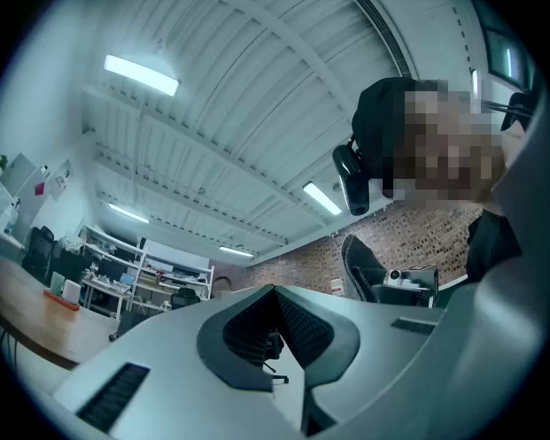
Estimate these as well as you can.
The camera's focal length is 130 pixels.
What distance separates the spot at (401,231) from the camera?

6.8 feet.

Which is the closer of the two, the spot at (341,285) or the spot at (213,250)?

The spot at (341,285).

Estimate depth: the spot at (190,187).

7.8 feet.

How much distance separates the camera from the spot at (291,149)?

6.2 feet.

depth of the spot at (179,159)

6.1 feet.

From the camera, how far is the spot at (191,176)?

7.1 feet.

